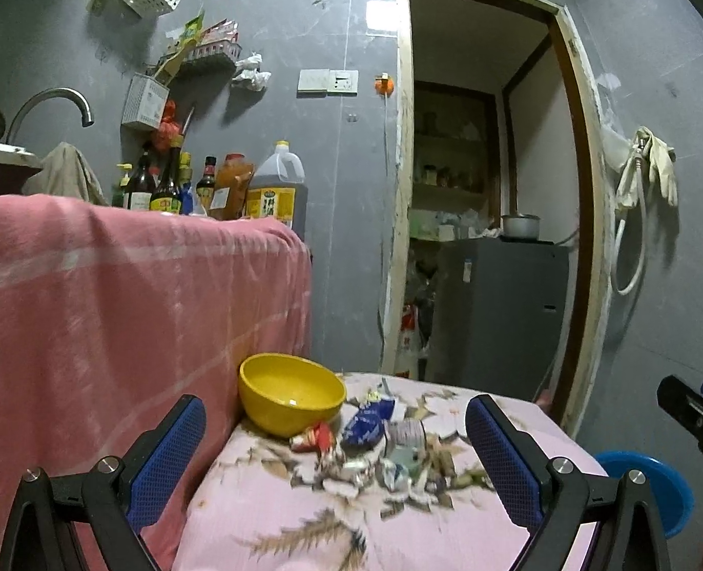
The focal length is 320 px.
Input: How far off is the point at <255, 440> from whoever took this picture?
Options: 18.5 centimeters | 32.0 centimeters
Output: 32.0 centimeters
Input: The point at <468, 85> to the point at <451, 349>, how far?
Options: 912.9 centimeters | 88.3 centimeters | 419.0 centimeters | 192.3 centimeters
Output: 192.3 centimeters
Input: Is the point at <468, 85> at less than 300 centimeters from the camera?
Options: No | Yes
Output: Yes
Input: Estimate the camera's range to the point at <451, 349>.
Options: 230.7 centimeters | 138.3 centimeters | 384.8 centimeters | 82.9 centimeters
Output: 138.3 centimeters
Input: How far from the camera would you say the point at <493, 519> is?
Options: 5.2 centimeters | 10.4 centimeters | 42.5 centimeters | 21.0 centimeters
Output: 21.0 centimeters
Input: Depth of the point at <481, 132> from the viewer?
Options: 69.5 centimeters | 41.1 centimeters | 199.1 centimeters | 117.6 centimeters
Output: 199.1 centimeters
